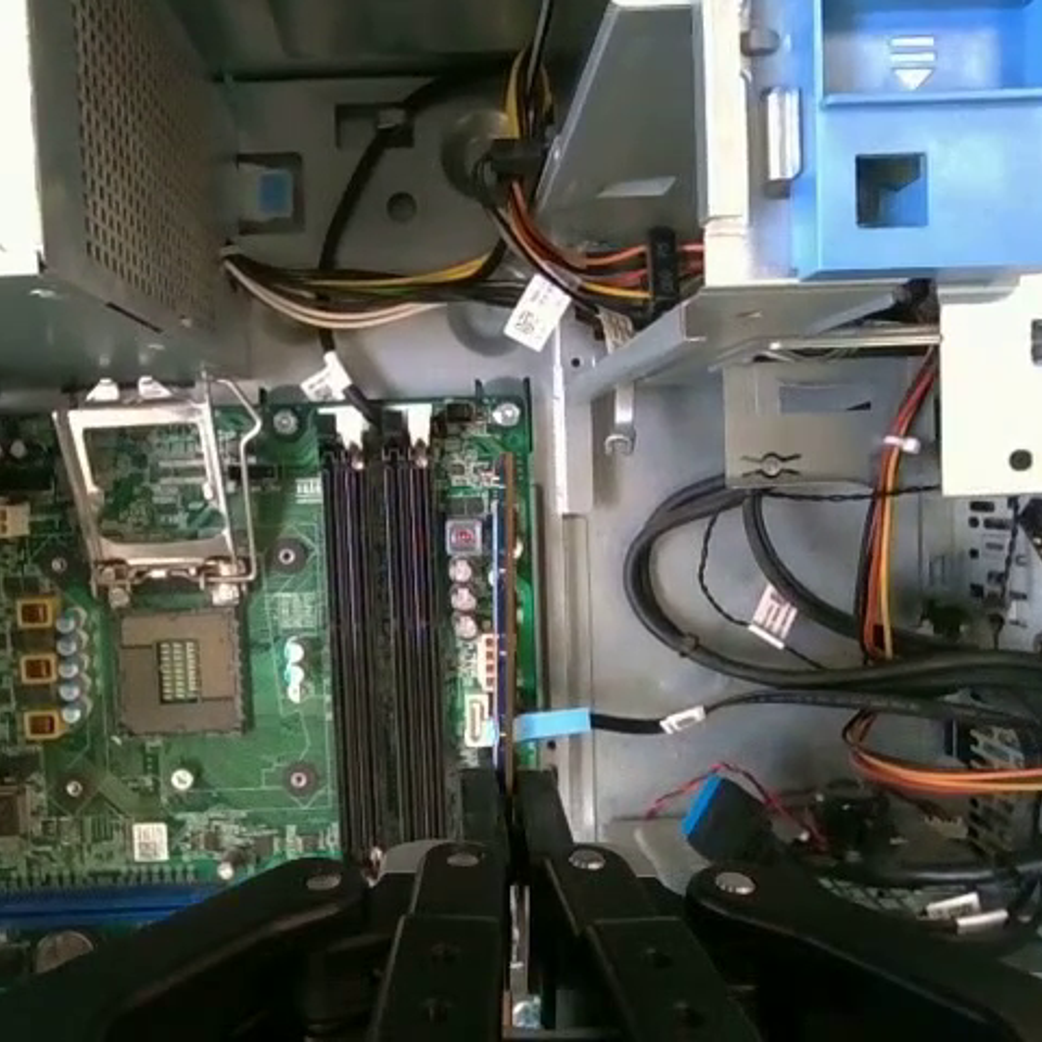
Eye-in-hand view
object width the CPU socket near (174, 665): 3.9 centimetres.
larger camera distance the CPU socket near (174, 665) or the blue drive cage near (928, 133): The CPU socket.
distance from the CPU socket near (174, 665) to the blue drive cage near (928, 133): 24.9 centimetres.
